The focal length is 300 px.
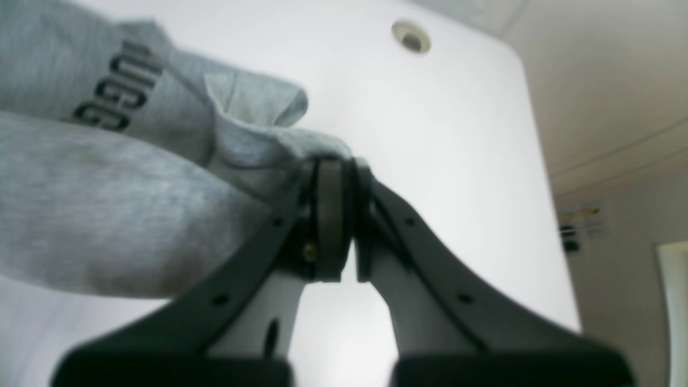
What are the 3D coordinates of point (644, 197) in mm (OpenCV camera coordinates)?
(1169, 14, 1132)

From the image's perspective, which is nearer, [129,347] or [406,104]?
[129,347]

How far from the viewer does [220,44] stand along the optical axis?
0.29 meters

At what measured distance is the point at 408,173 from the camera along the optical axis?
323 mm

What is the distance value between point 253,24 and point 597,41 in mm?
675

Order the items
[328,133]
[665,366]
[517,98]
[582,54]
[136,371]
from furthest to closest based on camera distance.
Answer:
1. [665,366]
2. [582,54]
3. [517,98]
4. [328,133]
5. [136,371]

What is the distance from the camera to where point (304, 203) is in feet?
0.32

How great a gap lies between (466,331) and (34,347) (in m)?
0.27

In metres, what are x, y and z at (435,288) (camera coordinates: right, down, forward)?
(0.019, 0.020, 0.061)

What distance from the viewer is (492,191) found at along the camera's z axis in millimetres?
358

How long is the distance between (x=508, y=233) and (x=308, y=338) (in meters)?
0.26

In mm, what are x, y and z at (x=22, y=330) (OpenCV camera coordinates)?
(-206, 87, 183)

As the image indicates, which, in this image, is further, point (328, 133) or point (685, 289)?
point (685, 289)

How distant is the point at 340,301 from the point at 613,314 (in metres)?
1.52

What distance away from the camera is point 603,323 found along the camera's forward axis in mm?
1232

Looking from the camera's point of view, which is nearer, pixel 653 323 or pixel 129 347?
pixel 129 347

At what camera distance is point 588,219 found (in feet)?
4.35

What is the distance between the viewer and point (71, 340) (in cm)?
19.0

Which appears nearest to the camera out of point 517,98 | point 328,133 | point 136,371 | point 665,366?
point 136,371

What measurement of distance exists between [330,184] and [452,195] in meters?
0.27

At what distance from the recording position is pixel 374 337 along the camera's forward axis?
10.07 inches

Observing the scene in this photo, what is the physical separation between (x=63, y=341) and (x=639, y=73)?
3.367 feet

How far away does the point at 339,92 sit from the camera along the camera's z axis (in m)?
0.33
